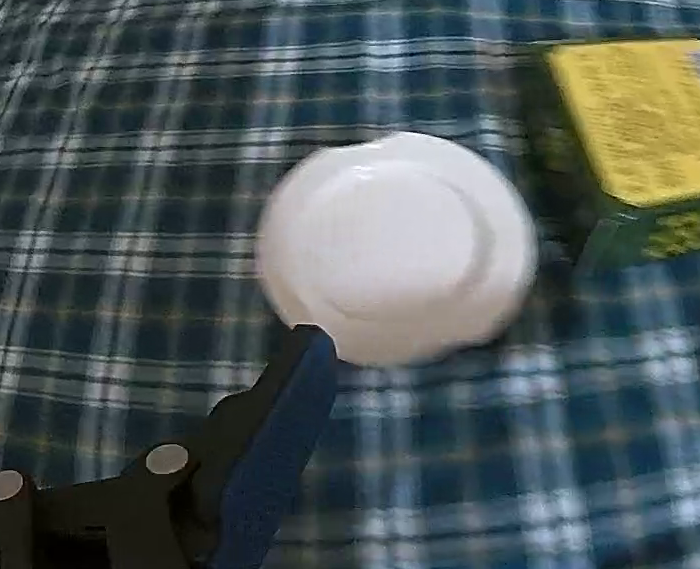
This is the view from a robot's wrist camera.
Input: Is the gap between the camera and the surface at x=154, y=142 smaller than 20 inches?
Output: yes
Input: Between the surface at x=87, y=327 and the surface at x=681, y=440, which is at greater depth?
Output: the surface at x=87, y=327
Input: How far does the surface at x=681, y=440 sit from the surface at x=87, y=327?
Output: approximately 6.5 inches
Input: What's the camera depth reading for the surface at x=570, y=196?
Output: approximately 6.3 inches
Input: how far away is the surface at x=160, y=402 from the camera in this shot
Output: approximately 6.3 inches
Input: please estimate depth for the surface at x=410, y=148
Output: approximately 6.4 inches
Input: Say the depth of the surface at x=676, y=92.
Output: approximately 6.0 inches
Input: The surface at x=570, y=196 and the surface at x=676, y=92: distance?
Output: approximately 1.8 inches
